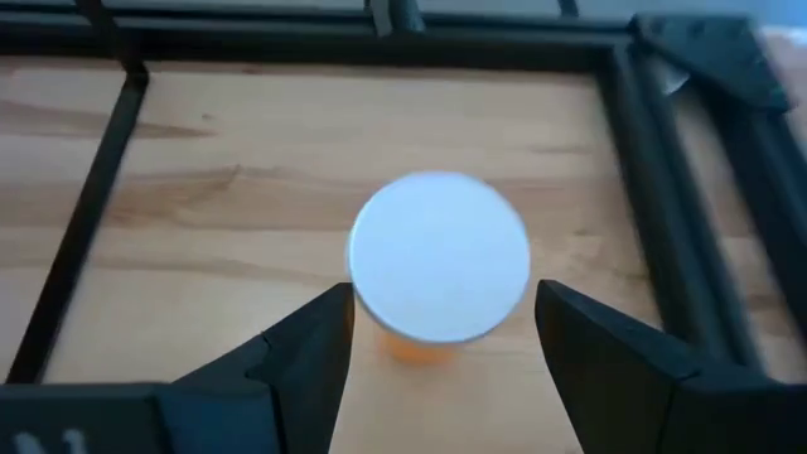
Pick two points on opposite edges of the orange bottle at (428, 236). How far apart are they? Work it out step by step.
Real span ≈ 5.0 cm
Edges: (398, 179), (480, 337)
Span in pixels = √((480 - 398)² + (337 - 179)²) = 178 px
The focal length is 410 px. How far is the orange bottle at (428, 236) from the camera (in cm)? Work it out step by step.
Depth = focal length · real span / span in pixels = 410 · 5.0 / 178 = 11.5 cm
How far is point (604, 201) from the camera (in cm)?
19.8
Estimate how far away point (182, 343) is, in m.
0.16
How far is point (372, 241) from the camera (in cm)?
11.1
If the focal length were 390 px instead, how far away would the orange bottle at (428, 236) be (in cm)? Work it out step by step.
Depth = focal length · real span / span in pixels = 390 · 5.0 / 178 = 11.0 cm
